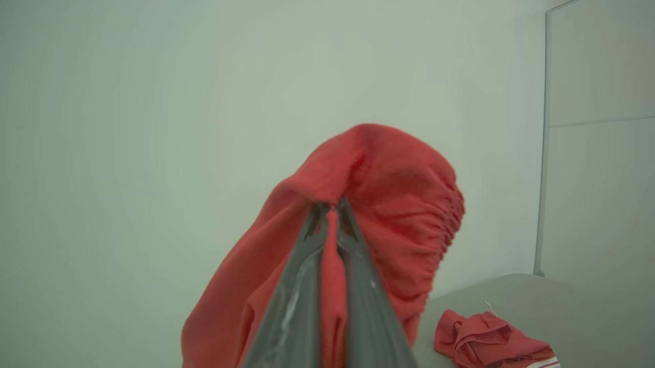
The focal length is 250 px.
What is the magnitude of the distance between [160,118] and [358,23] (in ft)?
1.681

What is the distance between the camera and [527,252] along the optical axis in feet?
3.308

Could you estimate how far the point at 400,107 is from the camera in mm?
716

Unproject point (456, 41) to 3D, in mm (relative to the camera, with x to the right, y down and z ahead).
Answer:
(397, -485, 757)

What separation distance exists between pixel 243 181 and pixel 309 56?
0.324 metres

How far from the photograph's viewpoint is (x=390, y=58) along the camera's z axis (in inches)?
26.60

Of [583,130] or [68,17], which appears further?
[583,130]

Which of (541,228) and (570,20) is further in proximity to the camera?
(541,228)

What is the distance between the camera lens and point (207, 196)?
1.655ft

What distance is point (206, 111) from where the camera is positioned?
18.84 inches

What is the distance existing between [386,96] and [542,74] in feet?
2.393

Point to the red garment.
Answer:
[389,204]

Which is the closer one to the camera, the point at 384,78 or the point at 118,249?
the point at 118,249

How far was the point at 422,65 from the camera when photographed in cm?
72.2

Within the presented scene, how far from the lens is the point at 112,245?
0.431 meters

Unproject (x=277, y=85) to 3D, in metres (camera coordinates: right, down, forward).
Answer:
(-0.116, -0.243, 0.541)

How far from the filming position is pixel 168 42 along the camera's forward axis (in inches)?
16.75

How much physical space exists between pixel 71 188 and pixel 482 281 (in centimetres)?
120.0
